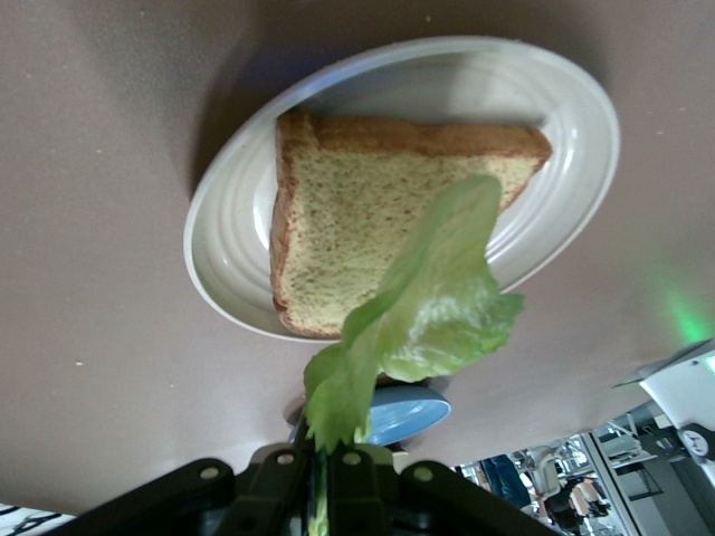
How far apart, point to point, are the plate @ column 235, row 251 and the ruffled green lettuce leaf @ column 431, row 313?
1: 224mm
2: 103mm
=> 2: 103mm
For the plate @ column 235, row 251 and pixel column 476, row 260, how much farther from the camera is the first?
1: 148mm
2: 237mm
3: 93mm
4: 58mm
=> 4: 58mm
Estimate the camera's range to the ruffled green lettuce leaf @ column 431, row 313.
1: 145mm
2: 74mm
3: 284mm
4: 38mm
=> 1: 145mm
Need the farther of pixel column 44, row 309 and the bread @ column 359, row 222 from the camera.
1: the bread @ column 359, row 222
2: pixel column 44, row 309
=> 2: pixel column 44, row 309
